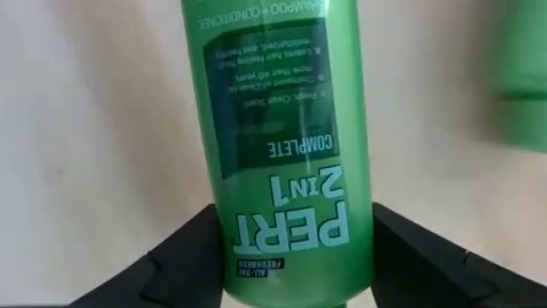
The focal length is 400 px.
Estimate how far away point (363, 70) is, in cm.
13.8
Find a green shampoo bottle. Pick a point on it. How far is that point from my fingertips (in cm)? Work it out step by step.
Where the fingertips would meet: at (302, 226), depth ≈ 10.9 cm
Green shampoo bottle: at (279, 123), depth ≈ 7.9 cm
Forward = object depth - fingertip depth = 7.9 - 10.9 = -3.0 cm
Right of the fingertips ≈ -0.8 cm
Down from the fingertips ≈ -2.5 cm
Distance = √(forward² + right² + down²) = √((-3.0)² + (-0.8)² + (-2.5)²) = 4.0 cm
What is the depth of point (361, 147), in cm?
8.6
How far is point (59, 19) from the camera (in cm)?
13.8
